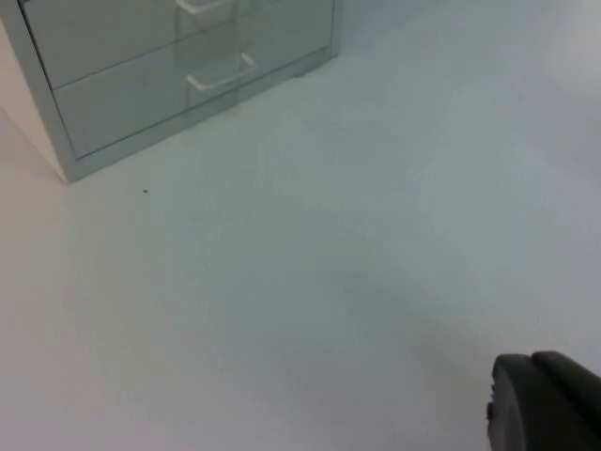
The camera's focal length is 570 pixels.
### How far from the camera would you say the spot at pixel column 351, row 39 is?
71.9 centimetres.

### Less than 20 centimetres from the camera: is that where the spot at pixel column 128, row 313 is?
No.

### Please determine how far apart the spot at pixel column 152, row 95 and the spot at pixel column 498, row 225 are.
34.1 centimetres.

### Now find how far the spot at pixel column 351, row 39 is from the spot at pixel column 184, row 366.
47.2 centimetres.

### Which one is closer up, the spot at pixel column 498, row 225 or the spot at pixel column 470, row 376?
The spot at pixel column 470, row 376.

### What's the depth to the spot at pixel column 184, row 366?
42.6 centimetres.

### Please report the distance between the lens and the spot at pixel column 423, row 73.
67.7 centimetres.

